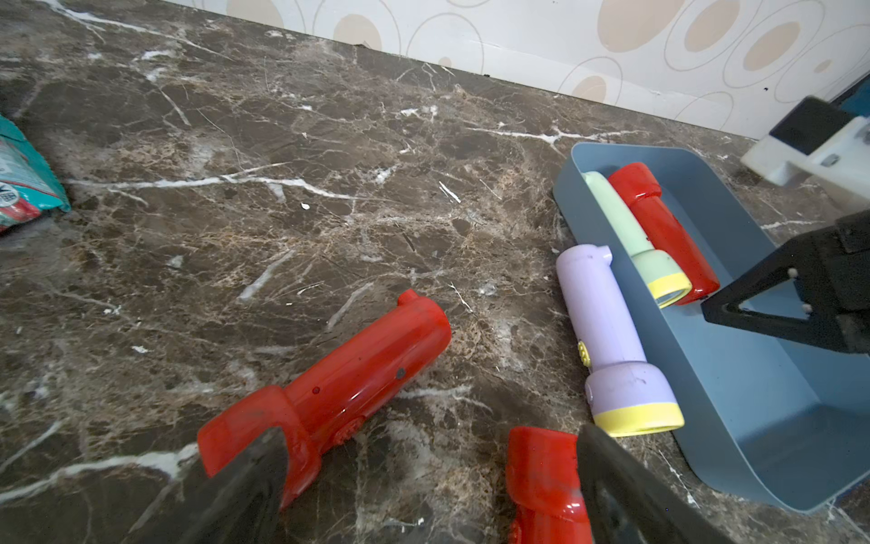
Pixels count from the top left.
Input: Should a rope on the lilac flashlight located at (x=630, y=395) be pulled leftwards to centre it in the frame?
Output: yes
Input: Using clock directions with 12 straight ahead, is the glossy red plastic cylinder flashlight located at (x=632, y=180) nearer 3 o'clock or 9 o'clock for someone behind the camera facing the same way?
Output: 3 o'clock
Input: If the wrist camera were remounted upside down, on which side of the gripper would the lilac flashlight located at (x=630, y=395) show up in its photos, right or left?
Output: left
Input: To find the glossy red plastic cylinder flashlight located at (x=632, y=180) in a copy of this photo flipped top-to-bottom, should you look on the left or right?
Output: right
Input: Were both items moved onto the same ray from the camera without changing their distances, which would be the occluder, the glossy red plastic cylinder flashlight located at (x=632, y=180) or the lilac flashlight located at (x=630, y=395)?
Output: the lilac flashlight
